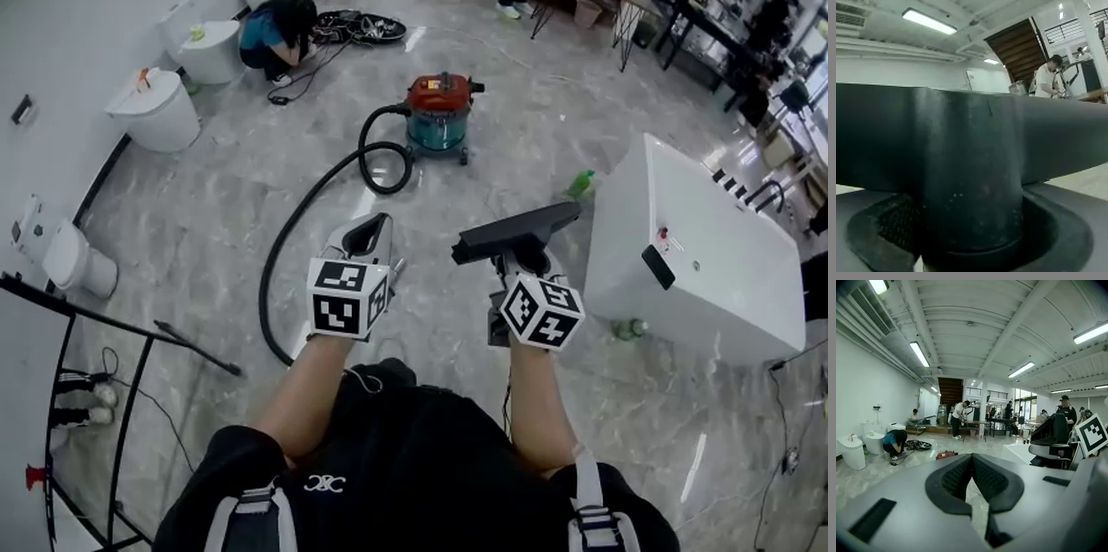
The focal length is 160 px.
<question>In this image, which is closer: the point at 1075,6 or the point at 879,119?</question>
<answer>the point at 879,119</answer>
<question>Compute the norm of the vector from the point at 935,15 to the nozzle at 933,131. In m, please. No need to be exact.</question>
<answer>approx. 3.1 m</answer>
<question>Nearer to camera: the point at 999,89, or the nozzle at 933,131?</question>
<answer>the nozzle at 933,131</answer>
<question>In this photo, does the point at 948,43 lie less than 1.9 m from the point the shot was taken from? Answer yes or no.</question>
<answer>no</answer>
<question>Which one is closer up, the point at 901,159 or the point at 1082,74?</question>
<answer>the point at 901,159</answer>
<question>Tell me the distance from the viewpoint to the point at 935,15. In m, please. No need to be exact.</question>
<answer>approx. 2.3 m</answer>
